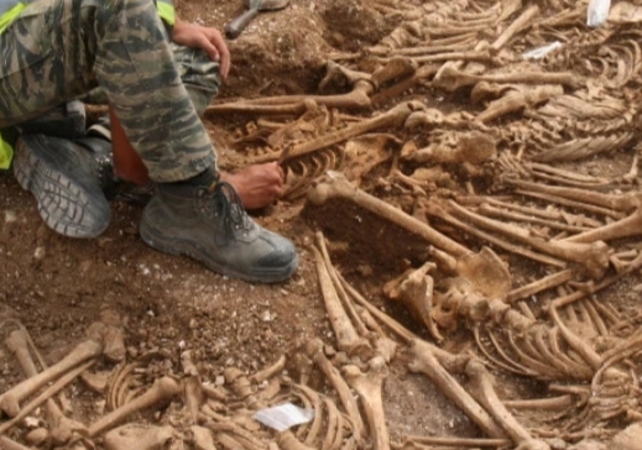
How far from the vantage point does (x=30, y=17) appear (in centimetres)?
380

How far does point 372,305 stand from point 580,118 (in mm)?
1329

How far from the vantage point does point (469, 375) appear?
3.80 metres

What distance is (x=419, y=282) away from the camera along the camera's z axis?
4.03 meters

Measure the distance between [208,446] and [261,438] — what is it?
0.53 ft

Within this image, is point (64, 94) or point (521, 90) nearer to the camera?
point (64, 94)

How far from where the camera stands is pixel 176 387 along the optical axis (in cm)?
373

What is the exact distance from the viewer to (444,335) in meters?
4.08

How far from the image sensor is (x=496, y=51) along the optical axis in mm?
5280

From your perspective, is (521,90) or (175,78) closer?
(175,78)

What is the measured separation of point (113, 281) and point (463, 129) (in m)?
1.48

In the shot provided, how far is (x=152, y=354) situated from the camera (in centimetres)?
388

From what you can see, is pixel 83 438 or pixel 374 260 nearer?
pixel 83 438

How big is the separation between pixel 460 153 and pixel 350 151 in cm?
42

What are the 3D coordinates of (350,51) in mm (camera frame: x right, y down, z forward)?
(131, -773, 5440)

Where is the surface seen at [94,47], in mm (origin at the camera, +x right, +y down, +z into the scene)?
(-679, -535, 3733)

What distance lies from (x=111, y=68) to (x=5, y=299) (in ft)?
2.98

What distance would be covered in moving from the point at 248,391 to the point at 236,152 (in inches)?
50.1

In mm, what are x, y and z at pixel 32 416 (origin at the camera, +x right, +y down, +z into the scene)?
(-821, 545, 3616)

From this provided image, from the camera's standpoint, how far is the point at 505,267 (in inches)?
165

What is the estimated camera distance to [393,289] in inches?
165
